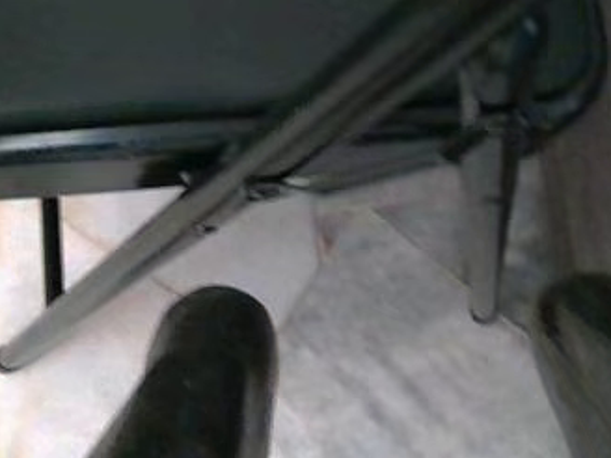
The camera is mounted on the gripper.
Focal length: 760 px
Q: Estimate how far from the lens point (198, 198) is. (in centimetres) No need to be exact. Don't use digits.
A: Thirty centimetres.
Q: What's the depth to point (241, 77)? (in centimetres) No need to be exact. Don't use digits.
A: Thirty-one centimetres.
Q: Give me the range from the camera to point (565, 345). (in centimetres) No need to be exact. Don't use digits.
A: Nine centimetres.
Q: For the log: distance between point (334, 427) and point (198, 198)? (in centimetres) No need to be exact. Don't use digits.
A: Forty-two centimetres.
